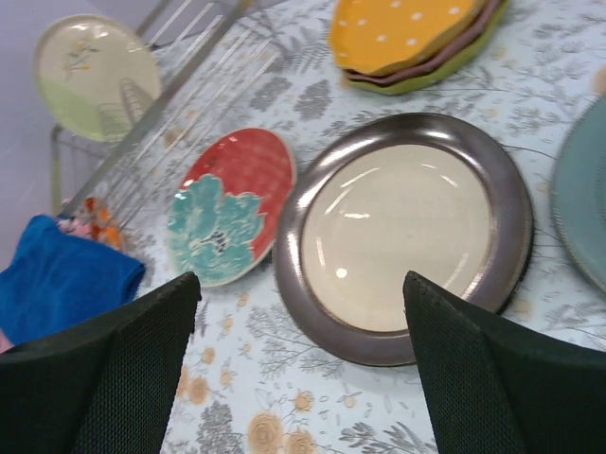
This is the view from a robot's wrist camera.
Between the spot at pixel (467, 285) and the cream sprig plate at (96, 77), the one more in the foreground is the spot at pixel (467, 285).
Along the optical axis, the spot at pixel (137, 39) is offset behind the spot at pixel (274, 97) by 11 cm.
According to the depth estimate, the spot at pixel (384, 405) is 30 cm from the camera.
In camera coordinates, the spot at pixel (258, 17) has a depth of 63 cm.
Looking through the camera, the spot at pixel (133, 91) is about 66 cm away.
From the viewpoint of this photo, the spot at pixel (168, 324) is 12 cm away.
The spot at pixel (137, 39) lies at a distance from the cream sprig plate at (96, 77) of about 10 cm.
